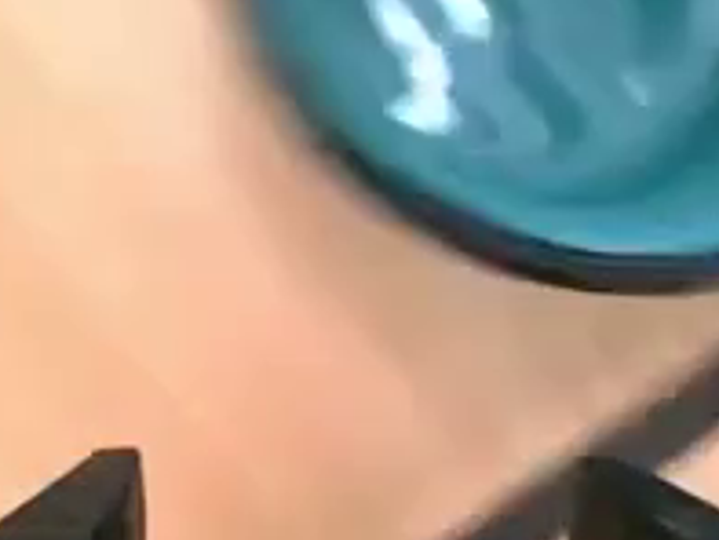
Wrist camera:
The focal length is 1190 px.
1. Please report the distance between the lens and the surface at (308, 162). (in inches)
The surface at (308, 162) sits about 15 inches away.
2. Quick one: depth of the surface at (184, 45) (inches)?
I'd say 15 inches.
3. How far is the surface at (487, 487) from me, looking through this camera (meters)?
Around 0.40 meters.
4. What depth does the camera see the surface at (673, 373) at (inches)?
The surface at (673, 373) sits about 16 inches away.
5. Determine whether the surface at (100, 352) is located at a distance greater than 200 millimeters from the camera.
yes
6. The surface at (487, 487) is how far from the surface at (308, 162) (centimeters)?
My estimate is 12 centimeters.
